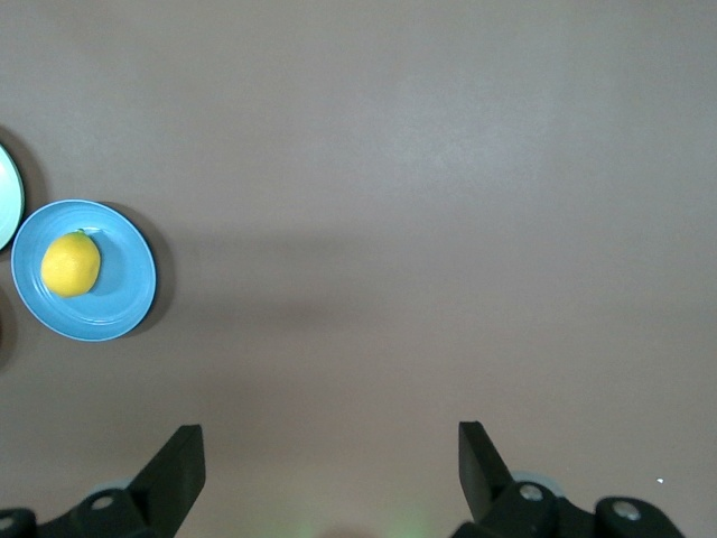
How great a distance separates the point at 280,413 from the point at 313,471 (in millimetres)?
107

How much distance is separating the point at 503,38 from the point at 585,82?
118mm

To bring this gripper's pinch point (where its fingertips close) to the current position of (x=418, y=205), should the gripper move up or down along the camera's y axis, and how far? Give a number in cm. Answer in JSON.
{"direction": "up", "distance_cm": 14.7}

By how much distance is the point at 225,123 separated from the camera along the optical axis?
0.567m

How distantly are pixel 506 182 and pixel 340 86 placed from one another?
25.0cm

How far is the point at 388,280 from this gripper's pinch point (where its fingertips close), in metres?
0.442

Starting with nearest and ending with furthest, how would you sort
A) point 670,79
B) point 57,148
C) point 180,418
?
point 670,79
point 57,148
point 180,418

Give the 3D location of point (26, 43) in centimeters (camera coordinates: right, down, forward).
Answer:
(-43.0, -29.2, 55.3)

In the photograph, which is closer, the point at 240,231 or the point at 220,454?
the point at 240,231

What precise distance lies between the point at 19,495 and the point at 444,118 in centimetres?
86.0

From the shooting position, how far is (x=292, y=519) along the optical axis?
0.678 metres

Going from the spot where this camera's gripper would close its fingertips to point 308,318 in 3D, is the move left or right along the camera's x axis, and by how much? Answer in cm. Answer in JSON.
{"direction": "left", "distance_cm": 6.3}

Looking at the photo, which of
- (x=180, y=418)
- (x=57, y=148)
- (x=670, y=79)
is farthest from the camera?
(x=180, y=418)

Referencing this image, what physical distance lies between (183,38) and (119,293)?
13.76 inches

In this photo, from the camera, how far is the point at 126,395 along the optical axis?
2.115 feet

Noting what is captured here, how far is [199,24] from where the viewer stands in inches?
21.40

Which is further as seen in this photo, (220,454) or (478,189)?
(220,454)

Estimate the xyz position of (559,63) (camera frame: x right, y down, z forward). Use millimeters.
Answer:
(250, -261, 541)

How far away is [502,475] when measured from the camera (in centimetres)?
11.5

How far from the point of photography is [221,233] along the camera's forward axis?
0.595 meters

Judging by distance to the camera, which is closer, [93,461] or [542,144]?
[542,144]

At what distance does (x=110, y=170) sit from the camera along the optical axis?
582 millimetres

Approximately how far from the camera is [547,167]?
0.566m

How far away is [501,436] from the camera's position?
25.27 inches

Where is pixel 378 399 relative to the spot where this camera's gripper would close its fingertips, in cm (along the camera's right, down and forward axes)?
(3.6, 12.9, 47.1)

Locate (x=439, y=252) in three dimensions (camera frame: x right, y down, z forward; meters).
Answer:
(0.107, -0.025, 0.592)

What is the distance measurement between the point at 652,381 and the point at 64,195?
86.9 centimetres
